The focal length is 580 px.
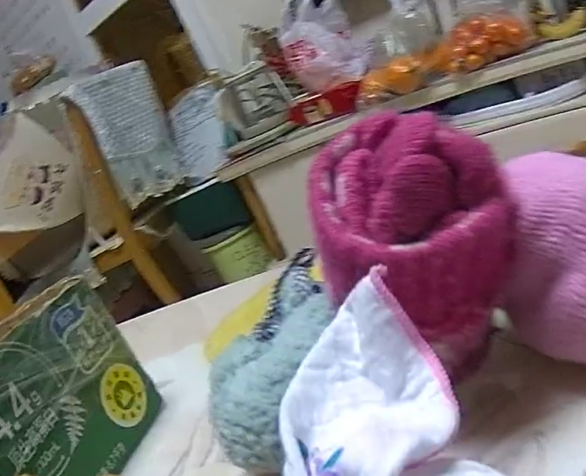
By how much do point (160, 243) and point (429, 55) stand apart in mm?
1002

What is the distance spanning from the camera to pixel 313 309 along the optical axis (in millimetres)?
224

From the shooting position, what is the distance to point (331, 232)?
177 millimetres

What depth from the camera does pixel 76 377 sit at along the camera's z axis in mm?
294

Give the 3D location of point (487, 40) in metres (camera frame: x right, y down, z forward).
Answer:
(0.360, -0.405, 1.067)

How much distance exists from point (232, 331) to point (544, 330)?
0.261 meters

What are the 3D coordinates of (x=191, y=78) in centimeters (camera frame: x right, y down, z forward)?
(-32.1, -49.1, 172.4)

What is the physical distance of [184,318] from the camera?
49.4cm

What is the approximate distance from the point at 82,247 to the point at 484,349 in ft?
5.020

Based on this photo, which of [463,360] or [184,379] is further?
[184,379]

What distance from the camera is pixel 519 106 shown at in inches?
43.35

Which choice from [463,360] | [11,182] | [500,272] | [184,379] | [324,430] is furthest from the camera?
[11,182]

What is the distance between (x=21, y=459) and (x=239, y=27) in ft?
4.953

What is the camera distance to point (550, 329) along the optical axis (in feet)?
0.573

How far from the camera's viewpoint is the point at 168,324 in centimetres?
50.6

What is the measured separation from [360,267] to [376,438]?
0.075m

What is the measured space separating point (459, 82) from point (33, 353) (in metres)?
1.035

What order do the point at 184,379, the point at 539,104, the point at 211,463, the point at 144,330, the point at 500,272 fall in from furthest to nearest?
the point at 539,104, the point at 144,330, the point at 184,379, the point at 211,463, the point at 500,272

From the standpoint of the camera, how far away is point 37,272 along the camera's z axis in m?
1.648

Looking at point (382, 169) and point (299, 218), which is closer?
point (382, 169)

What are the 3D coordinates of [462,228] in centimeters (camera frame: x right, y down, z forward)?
(4.7, -0.3, 15.9)

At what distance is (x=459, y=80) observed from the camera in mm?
1123

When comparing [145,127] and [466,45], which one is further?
[145,127]
